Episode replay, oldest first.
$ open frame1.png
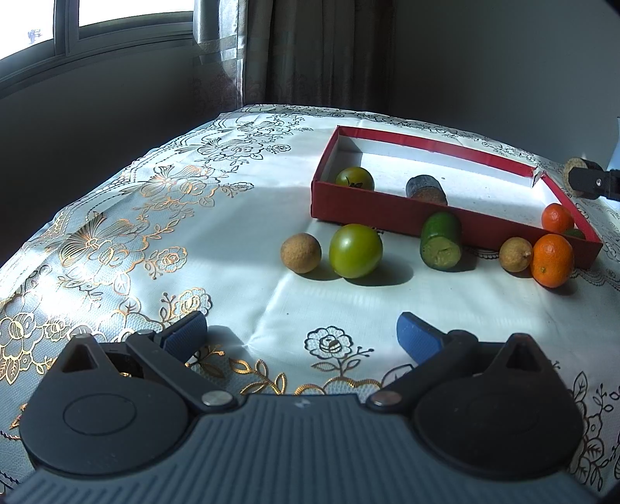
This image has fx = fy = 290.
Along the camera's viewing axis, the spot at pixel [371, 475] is 3.8 cm out.
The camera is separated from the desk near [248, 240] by 21.1 cm.
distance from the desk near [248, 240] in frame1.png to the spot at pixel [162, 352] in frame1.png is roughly 13.7 cm
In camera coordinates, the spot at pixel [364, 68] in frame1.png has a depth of 100.7 cm.
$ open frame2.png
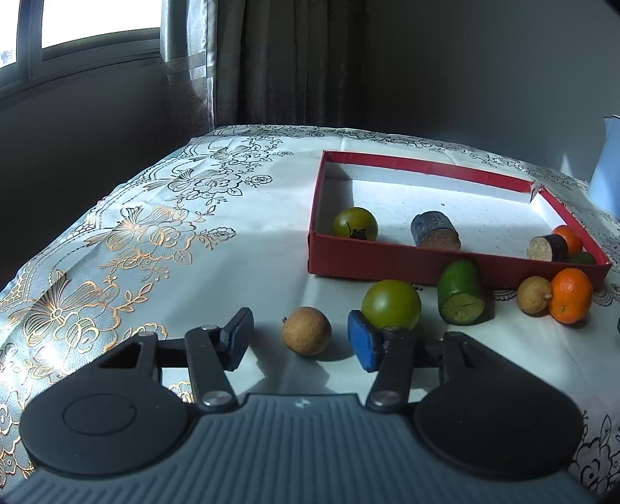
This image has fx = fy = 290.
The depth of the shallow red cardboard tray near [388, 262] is 18.1 cm.
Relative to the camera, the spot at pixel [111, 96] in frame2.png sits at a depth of 52.3 cm.
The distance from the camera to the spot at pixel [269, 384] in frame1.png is 12.3 cm.
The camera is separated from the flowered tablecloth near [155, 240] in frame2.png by 22.9 cm.
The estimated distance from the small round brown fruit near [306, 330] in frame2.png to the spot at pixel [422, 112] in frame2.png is 123.1 cm.
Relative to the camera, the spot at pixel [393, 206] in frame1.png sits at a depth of 20.7 cm.
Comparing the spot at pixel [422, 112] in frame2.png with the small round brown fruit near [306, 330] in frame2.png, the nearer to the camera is the small round brown fruit near [306, 330] in frame2.png.
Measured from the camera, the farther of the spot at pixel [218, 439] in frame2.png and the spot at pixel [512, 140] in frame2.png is the spot at pixel [512, 140] in frame2.png.
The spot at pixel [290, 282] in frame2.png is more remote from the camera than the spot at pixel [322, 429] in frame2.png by 14.4 cm.
